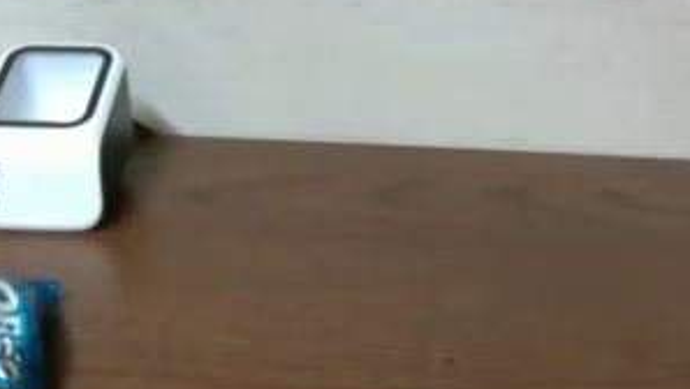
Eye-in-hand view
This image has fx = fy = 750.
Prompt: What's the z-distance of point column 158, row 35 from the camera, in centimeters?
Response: About 58.3 cm

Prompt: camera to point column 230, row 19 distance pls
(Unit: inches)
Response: About 22.6 in

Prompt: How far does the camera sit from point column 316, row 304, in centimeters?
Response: About 41.3 cm

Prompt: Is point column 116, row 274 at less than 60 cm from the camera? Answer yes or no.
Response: Yes

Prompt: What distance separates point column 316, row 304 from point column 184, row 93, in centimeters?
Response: About 25.9 cm

